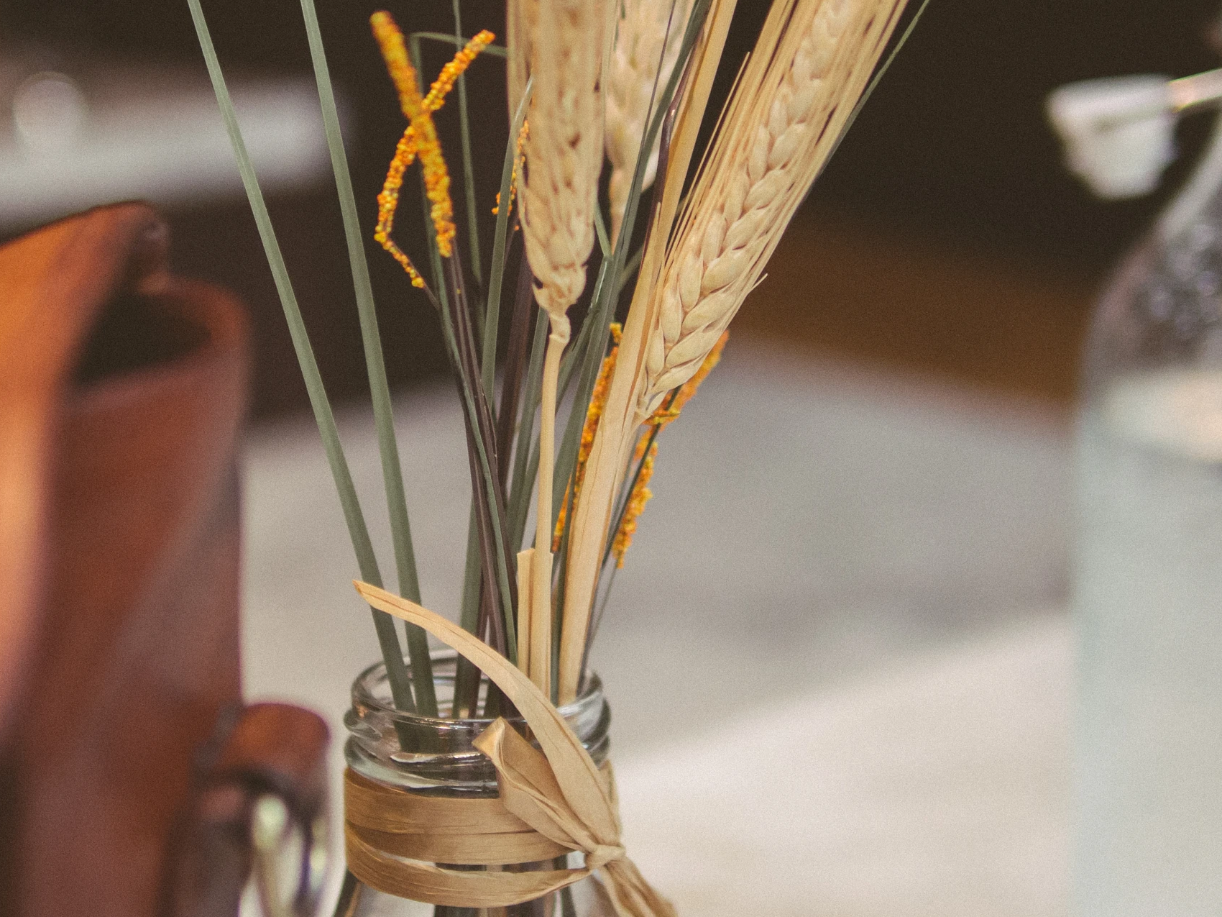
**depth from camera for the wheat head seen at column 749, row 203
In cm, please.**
about 39.3 centimetres

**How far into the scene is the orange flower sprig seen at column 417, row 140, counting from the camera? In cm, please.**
about 40.0 centimetres

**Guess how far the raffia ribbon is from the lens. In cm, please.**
about 42.3 centimetres

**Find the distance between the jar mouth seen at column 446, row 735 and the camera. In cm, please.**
about 42.7 centimetres

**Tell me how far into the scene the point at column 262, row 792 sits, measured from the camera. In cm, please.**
about 46.4 centimetres

